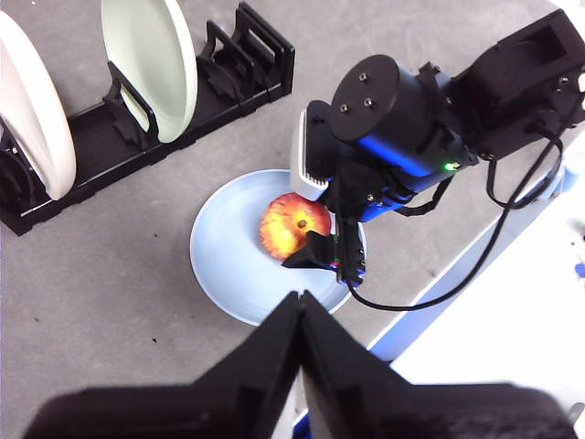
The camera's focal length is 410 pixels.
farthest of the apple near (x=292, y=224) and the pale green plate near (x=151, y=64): pale green plate
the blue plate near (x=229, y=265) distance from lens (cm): 46.9
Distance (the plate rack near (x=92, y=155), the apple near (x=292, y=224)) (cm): 28.1
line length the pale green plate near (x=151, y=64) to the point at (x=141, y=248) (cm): 22.8
